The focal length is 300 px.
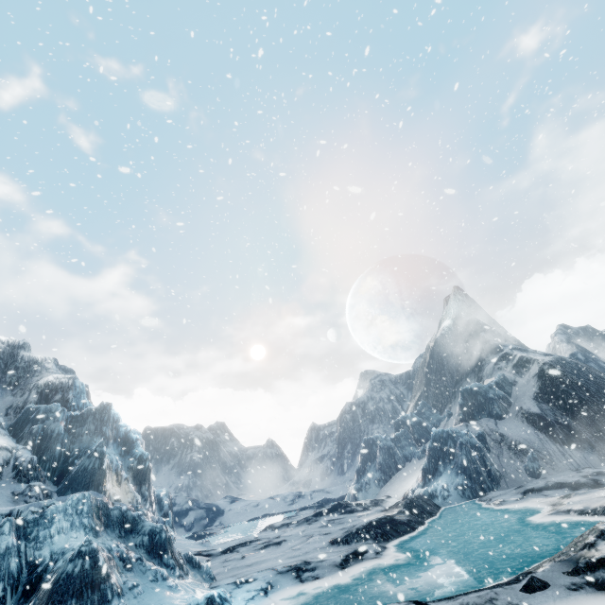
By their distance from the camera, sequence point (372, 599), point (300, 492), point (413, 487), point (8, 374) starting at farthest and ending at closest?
1. point (300, 492)
2. point (8, 374)
3. point (413, 487)
4. point (372, 599)

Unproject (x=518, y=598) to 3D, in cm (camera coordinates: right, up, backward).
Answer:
(570, -781, -798)

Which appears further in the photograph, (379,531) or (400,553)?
(379,531)

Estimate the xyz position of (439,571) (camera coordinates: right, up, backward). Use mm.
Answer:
(5539, -10905, -12266)

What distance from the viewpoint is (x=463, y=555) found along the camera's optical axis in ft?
44.2

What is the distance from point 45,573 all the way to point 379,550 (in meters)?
14.5

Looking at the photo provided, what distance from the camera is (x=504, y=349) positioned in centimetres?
4641

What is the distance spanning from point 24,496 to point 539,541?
29.9m

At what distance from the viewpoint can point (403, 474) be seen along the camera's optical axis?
3753 centimetres

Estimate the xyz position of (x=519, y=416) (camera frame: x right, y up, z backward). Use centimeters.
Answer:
(2315, -1216, -3228)

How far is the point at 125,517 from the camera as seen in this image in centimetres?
1559

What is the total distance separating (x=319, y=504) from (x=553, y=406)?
32234 mm

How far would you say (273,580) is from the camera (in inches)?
547

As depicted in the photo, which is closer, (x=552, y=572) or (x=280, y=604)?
(x=552, y=572)

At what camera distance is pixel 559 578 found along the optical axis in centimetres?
846

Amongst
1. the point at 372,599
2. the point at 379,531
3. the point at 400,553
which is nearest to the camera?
the point at 372,599

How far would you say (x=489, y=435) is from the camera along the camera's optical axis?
32.0m

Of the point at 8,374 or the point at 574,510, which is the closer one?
the point at 574,510

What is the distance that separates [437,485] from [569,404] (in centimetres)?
1613

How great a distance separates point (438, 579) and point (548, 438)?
2509 centimetres

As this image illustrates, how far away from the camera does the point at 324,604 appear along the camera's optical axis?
441 inches

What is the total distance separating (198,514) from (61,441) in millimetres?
37171

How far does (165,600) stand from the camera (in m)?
11.6
